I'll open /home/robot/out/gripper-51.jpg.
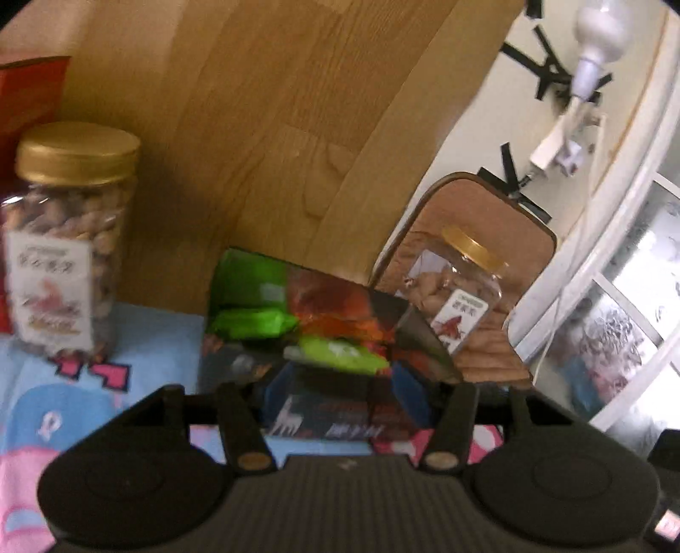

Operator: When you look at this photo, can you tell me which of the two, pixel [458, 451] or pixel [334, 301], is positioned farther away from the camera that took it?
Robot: pixel [334, 301]
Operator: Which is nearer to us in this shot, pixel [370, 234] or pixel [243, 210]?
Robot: pixel [243, 210]
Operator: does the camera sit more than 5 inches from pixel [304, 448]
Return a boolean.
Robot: true
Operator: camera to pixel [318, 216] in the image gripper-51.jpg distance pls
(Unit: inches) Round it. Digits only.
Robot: 13
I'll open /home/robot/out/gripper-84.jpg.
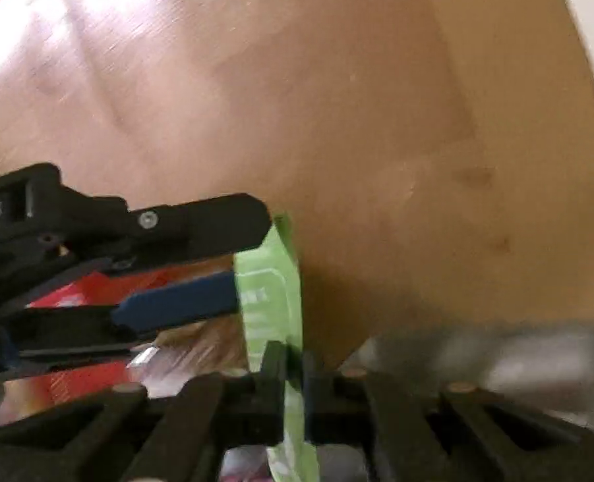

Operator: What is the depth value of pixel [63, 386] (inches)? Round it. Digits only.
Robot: 17
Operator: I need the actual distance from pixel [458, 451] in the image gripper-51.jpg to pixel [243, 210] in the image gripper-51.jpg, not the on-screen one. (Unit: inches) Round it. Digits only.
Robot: 12
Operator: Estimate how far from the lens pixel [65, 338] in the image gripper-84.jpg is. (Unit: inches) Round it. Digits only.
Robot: 8
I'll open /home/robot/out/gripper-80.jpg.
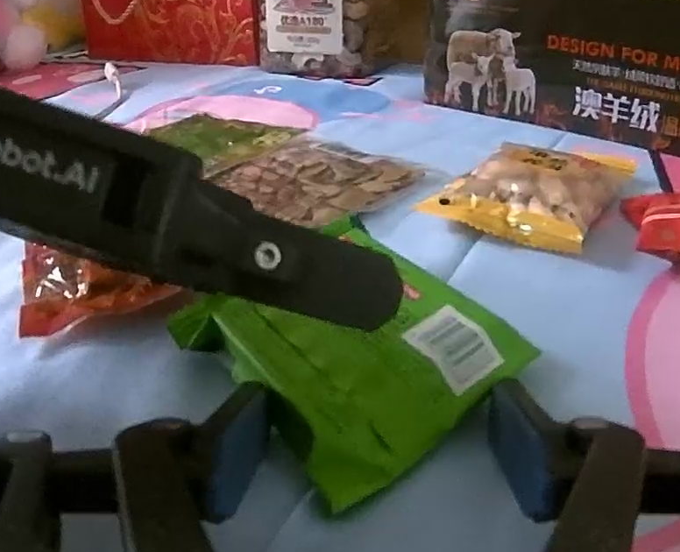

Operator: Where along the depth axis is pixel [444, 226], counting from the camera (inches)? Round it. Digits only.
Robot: 10
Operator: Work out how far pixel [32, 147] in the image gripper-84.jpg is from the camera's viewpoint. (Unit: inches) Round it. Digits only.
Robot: 21
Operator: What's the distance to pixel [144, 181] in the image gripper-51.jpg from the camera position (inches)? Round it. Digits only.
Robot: 9
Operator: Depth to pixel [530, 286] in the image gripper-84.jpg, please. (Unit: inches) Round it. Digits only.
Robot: 13
